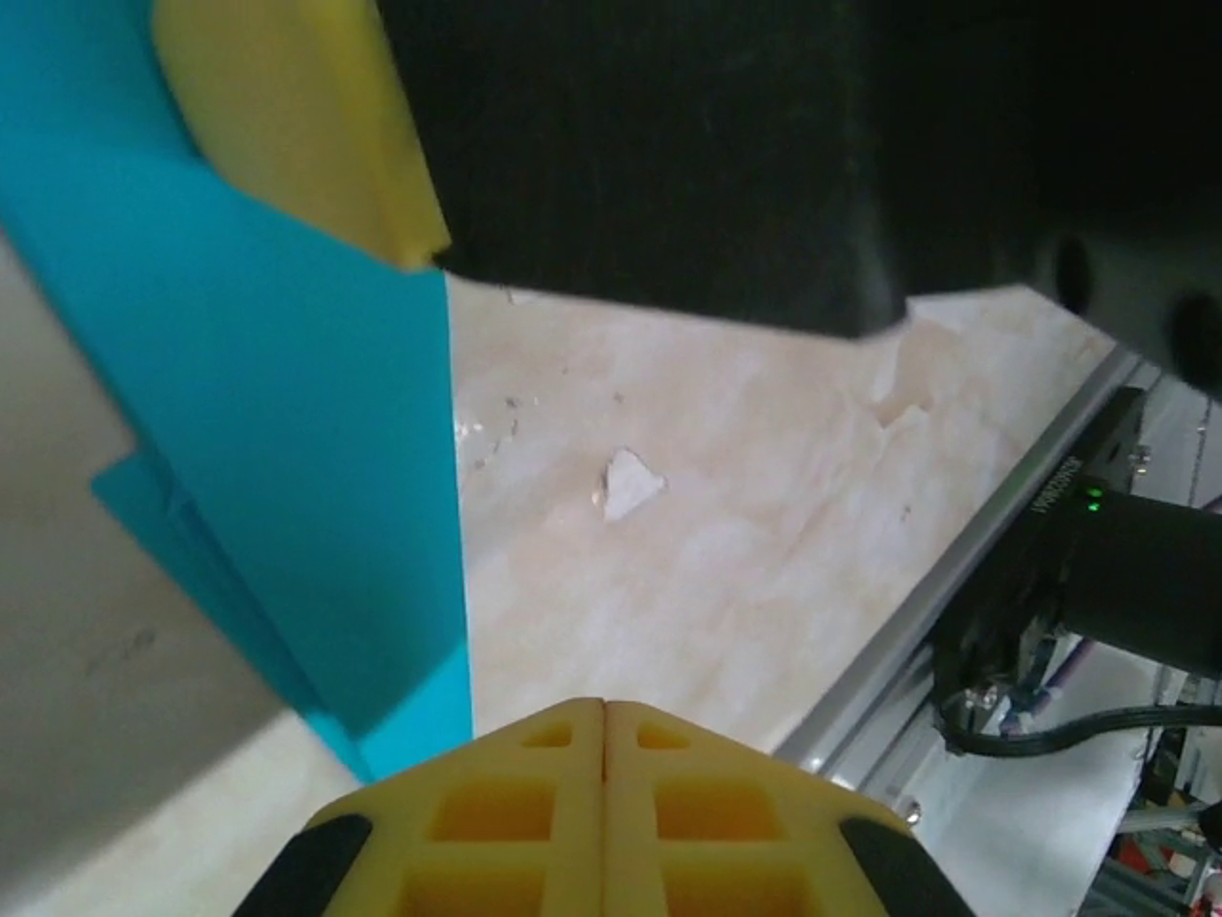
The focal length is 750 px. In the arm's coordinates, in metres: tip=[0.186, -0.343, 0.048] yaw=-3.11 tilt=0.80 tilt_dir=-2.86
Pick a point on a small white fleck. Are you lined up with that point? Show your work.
Small white fleck: pixel (625, 484)
Spot straight below the gripper: (454, 643)
Gap right in the picture: about 0.036 m
Gap up in the picture: about 0.019 m
Picture right, in the arm's axes = (cos(yaw), sin(yaw)) = (cos(-3.11), sin(-3.11)) = (-1.000, -0.032)
Picture up, in the arm's axes = (-sin(yaw), cos(yaw)) = (0.032, -1.000)
Move = gap right * picture right + gap up * picture up = 0.036 * (-1.000, -0.032) + 0.019 * (0.032, -1.000) = (-0.035, -0.020) m
New position = tip + move = (0.186, -0.343) + (-0.035, -0.020) = (0.151, -0.363) m
Distance to move = sqrt((-0.035)^2 + (-0.020)^2) = 0.040 m
Lined up (within 0.02 m)? 0.040 >= 0.02, so no
